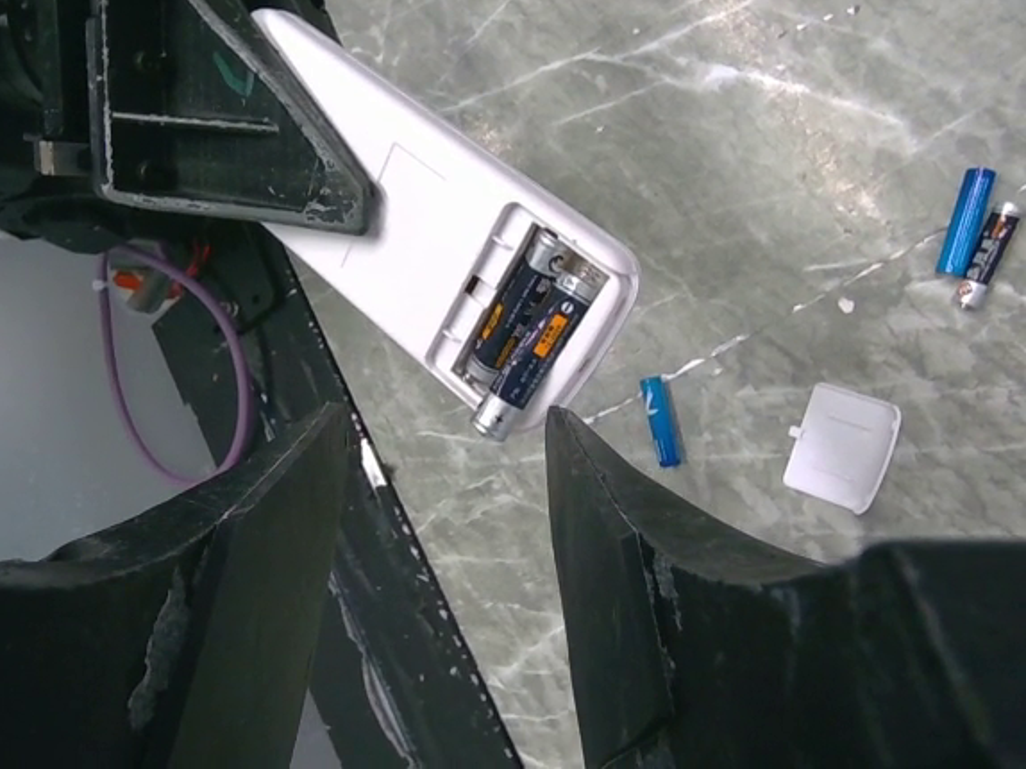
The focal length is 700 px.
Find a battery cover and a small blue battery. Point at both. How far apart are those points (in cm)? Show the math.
Battery cover: pixel (844, 437), depth ≈ 30.4 cm
Small blue battery: pixel (964, 231), depth ≈ 27.7 cm
Difference in the image plane ≈ 9.2 cm
Depth difference = 30.4 − 27.7 = 2.7 cm
Distance = √(difference in the image plane² + depth difference²) = √(9.2² + 2.7²) = 9.6 cm
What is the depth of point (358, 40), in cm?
42.2
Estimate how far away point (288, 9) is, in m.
0.198
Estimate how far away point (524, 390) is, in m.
0.161
